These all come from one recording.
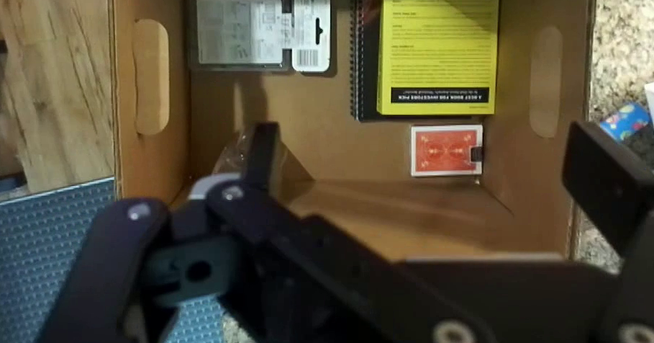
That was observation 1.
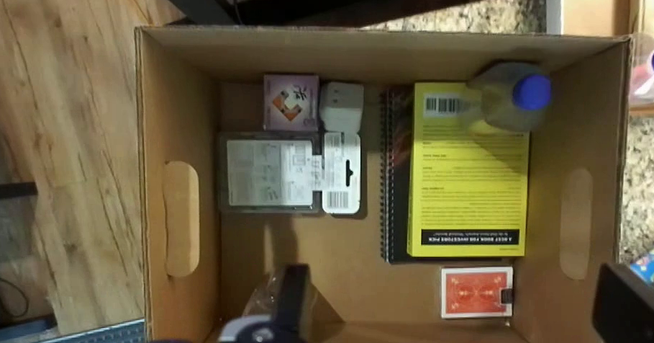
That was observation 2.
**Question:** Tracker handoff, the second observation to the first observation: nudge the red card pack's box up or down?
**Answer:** Up

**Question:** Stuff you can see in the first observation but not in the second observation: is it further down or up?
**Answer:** Down

